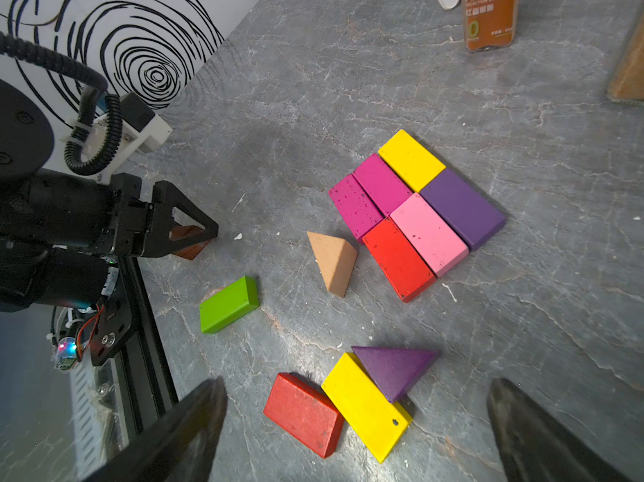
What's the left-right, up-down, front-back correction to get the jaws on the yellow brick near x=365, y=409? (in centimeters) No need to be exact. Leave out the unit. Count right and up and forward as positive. (0, -9, 5)
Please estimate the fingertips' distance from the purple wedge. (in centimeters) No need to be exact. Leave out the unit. 9
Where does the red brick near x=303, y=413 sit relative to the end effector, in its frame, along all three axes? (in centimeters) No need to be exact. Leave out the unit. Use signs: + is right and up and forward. (-4, -11, 6)
